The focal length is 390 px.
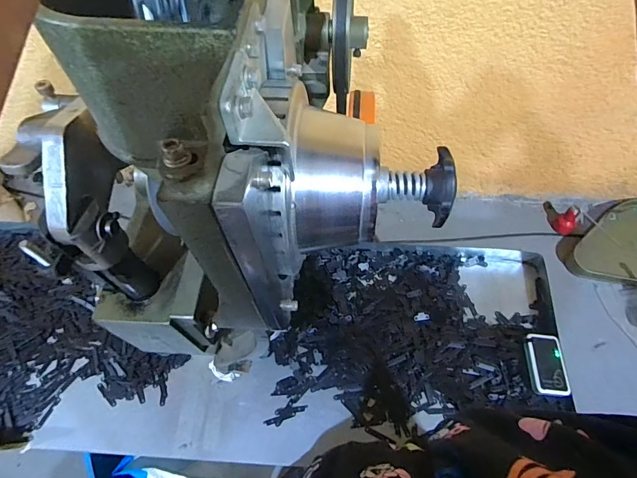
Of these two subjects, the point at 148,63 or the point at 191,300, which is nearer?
the point at 148,63

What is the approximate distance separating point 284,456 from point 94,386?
0.35 metres

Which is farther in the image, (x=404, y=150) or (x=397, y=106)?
(x=404, y=150)

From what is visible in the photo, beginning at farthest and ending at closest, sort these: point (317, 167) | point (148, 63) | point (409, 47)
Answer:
1. point (409, 47)
2. point (317, 167)
3. point (148, 63)

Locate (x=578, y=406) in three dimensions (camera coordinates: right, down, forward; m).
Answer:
(1.084, 0.696, 1.545)

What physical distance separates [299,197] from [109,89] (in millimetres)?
131

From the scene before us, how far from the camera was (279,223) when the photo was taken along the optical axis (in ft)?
0.88

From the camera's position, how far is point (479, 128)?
1.49m

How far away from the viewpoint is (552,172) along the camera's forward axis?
5.366 ft

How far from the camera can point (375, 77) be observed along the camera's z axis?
1.35 m

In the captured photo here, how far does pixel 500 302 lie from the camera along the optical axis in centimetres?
73.3

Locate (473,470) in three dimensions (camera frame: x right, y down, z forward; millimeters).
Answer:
(104, 155, 254)

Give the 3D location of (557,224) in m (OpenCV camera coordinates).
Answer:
(1.095, -0.065, 1.705)

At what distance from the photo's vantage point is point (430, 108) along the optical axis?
1.44 metres

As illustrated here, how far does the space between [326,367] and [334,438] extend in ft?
0.37

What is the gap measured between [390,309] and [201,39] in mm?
641

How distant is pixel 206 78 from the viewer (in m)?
0.17

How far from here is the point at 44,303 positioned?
774 millimetres

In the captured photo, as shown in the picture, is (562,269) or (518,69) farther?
(562,269)

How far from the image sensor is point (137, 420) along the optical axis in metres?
0.67

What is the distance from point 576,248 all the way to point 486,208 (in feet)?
1.35

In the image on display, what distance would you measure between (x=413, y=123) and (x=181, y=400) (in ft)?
4.12

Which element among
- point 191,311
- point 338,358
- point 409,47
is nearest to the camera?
point 191,311
